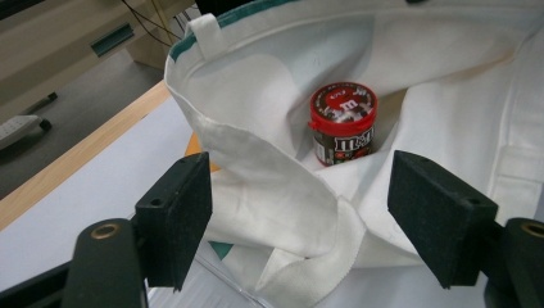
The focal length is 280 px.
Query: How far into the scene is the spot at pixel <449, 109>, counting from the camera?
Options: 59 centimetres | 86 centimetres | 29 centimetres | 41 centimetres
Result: 29 centimetres
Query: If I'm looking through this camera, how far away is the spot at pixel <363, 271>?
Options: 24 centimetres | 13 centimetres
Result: 24 centimetres
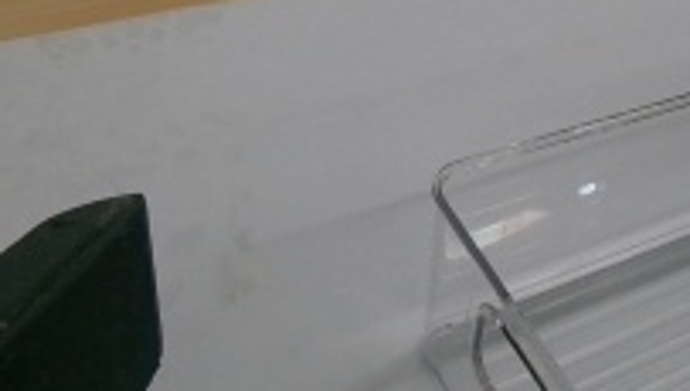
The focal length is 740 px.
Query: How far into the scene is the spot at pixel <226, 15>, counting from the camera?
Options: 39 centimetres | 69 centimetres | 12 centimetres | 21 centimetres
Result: 39 centimetres
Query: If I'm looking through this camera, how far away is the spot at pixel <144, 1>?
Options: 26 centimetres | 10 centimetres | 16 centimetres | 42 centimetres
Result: 42 centimetres
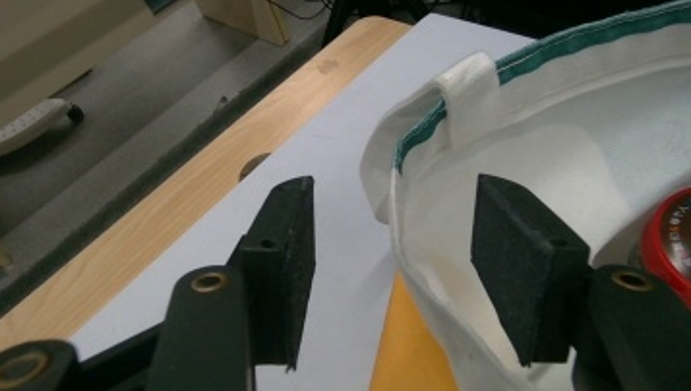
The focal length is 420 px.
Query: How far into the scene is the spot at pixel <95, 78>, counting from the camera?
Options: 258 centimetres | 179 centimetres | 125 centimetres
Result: 179 centimetres
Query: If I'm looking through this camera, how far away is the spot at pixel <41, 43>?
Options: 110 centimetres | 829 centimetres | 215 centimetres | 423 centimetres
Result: 110 centimetres
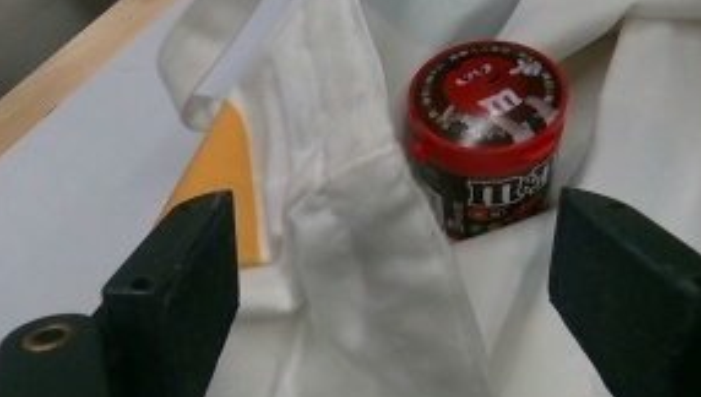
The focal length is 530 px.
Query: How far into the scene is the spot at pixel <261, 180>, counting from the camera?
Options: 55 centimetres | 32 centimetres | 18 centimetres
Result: 18 centimetres
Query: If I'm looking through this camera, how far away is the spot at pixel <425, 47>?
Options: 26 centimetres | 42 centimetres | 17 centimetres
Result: 26 centimetres
